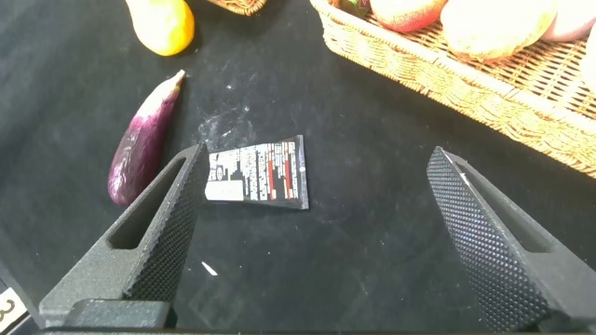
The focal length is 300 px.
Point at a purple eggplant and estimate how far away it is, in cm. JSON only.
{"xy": [135, 163], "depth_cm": 33.3}
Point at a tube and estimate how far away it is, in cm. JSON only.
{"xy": [257, 172], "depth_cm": 29.9}
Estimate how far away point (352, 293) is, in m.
0.273
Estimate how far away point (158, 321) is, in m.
0.062
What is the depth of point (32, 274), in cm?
39.2
